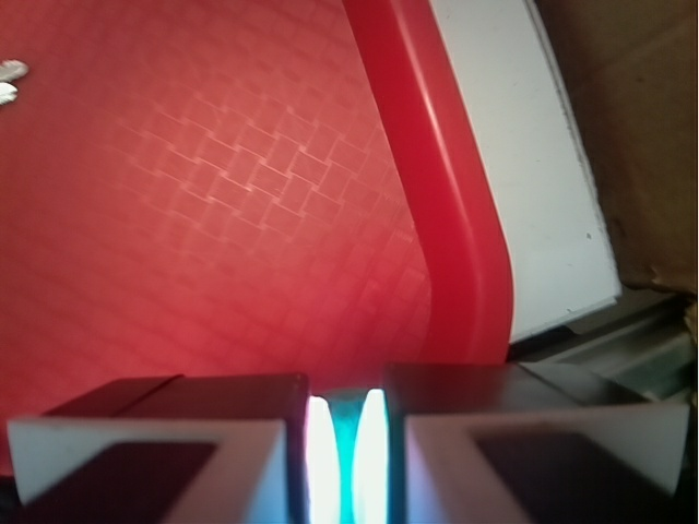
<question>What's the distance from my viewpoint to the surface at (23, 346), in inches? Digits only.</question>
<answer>4.2</answer>
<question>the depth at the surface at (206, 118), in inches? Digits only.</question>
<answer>4.4</answer>
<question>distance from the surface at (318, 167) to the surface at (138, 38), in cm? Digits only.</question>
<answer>7.1</answer>
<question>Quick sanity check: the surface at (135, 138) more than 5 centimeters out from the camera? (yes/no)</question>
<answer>Yes</answer>
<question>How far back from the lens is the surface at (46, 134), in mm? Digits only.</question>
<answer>106</answer>
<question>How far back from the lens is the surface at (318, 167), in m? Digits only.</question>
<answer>0.118</answer>
